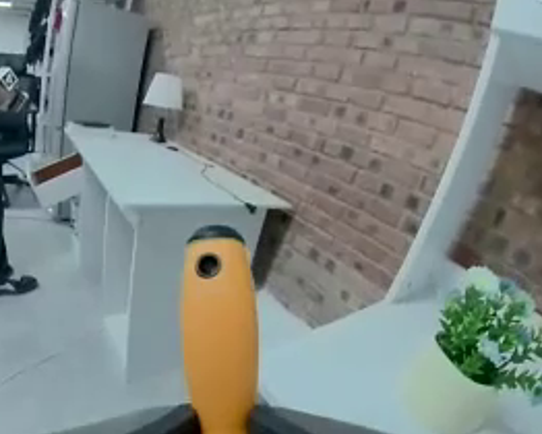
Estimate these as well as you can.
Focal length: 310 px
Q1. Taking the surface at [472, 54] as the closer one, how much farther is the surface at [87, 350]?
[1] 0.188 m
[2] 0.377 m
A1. 2

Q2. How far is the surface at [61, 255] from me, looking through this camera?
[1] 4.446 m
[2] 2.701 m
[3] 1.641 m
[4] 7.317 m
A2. 3

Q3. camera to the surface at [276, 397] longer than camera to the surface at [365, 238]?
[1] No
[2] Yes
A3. 1

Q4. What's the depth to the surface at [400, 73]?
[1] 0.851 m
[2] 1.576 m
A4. 1

